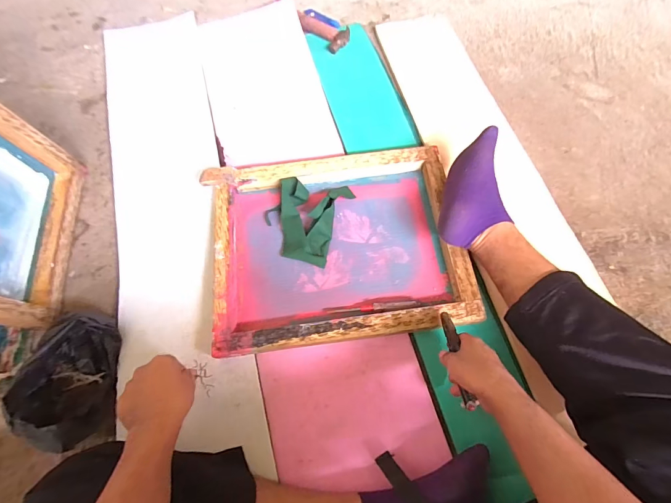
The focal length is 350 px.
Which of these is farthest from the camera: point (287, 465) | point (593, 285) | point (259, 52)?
point (259, 52)

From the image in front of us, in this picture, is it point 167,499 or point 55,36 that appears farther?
point 55,36

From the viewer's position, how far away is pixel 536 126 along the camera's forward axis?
0.785 m

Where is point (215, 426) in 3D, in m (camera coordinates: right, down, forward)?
(-0.197, 0.288, 0.570)

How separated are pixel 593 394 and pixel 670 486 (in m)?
0.106

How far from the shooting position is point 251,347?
1.947 ft

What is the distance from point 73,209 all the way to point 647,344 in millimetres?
1007

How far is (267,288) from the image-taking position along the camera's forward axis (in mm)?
649

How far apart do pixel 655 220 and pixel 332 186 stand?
650 mm

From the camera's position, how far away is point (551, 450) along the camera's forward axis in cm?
35.6

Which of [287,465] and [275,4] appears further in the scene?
[275,4]

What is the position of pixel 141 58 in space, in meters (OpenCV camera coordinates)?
(-0.489, -0.486, 0.874)

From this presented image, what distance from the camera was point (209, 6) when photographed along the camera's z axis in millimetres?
956

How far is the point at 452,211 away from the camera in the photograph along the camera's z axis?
0.616 m

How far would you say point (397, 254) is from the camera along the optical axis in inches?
26.58

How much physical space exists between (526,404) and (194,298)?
557 mm

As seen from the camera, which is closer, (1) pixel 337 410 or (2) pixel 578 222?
(1) pixel 337 410

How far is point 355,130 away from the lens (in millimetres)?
790

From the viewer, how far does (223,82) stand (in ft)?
2.745

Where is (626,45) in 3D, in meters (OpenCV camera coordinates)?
(0.717, -0.506, 0.853)

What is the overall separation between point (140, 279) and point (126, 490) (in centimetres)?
39.9

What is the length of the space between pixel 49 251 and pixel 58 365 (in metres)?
0.223

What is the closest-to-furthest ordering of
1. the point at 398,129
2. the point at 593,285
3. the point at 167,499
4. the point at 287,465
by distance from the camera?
the point at 167,499 → the point at 287,465 → the point at 593,285 → the point at 398,129
